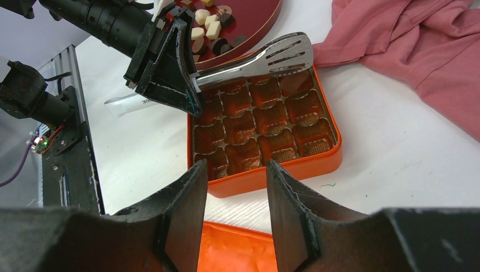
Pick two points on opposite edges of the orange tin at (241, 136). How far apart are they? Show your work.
Real size ≈ 18.1 cm
Endpoints: (187, 149), (332, 116)
Size in the image = √((332 - 187)² + (149 - 116)²) = 149 px
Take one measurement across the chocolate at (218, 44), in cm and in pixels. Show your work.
Real size ≈ 3.4 cm
Endpoints: (213, 53), (223, 38)
Size in the image = √((223 - 213)² + (53 - 38)²) = 18 px
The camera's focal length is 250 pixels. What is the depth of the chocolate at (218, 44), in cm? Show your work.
Depth = focal length × real size / size in the image = 250 × 3.4 / 18 = 47.2 cm
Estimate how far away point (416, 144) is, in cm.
27.8
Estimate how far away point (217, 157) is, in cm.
32.4
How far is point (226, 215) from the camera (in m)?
0.32
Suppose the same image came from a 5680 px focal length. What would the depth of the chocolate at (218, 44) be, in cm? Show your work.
Depth = focal length × real size / size in the image = 5680 × 3.4 / 18 = 1072.9 cm
